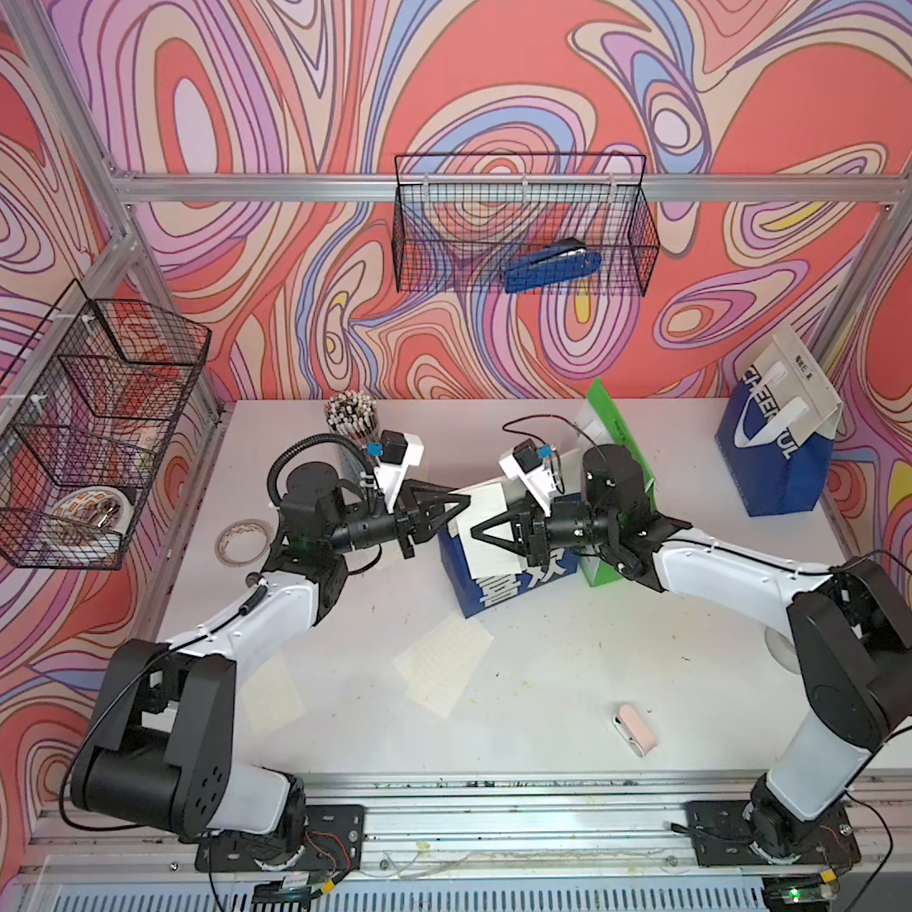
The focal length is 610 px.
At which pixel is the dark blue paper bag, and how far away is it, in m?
(768, 463), 0.958 m
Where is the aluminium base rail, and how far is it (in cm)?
(531, 851), 74.3 cm
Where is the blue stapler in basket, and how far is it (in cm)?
(569, 258), 90.1 cm
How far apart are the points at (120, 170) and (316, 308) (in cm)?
34.6
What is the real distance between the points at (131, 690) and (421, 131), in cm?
79.7
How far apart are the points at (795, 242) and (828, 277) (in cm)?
10.7
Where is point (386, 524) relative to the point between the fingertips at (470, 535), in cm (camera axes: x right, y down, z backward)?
-10.0, -2.2, 7.2
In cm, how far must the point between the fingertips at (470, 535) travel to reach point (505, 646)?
22.0
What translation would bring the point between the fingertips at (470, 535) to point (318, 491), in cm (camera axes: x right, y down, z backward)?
-16.4, -6.5, 13.8
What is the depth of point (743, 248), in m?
1.02
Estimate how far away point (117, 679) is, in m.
0.45
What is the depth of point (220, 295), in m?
1.07
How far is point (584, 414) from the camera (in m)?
0.92
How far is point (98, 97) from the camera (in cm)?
82.3
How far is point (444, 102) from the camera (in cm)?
85.2
